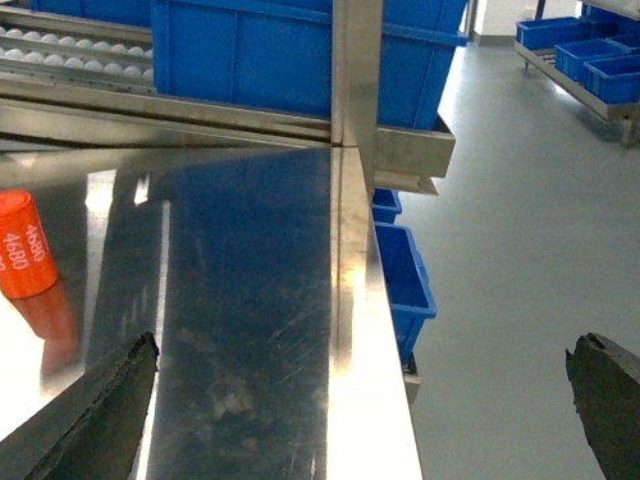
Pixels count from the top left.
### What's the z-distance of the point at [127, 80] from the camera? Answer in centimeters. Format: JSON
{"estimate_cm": 90.7}

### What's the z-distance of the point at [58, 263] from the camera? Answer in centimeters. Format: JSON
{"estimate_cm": 48.8}

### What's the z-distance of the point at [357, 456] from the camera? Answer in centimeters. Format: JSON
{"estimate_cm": 31.3}

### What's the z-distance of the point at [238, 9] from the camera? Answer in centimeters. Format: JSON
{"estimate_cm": 73.5}

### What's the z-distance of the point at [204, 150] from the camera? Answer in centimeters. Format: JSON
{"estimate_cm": 73.9}

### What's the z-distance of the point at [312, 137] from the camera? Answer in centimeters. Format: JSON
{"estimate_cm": 78.2}

